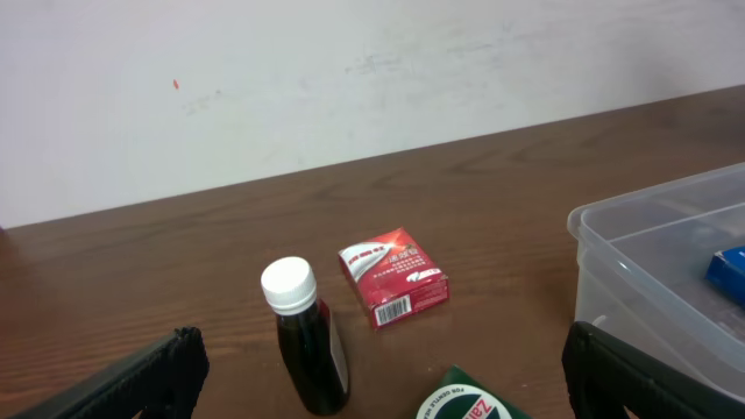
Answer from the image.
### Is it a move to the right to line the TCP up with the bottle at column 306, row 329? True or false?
False

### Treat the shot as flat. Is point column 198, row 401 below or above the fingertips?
Below

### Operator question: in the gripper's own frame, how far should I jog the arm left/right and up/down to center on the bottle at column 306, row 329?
Left: 4.1 cm / down: 9.2 cm

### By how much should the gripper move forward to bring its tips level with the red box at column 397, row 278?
18.8 cm

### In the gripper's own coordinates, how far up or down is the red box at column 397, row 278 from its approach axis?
Down: 11.8 cm

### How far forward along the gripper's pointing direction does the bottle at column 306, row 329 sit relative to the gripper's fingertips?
10.1 cm

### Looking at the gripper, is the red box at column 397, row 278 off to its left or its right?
Right

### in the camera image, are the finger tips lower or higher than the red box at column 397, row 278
Lower

